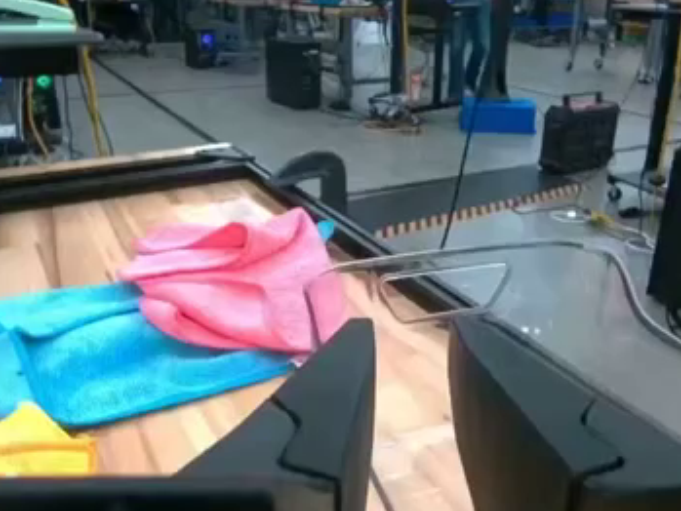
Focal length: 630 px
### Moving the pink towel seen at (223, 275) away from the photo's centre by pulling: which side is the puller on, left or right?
left

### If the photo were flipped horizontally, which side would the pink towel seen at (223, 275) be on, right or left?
right

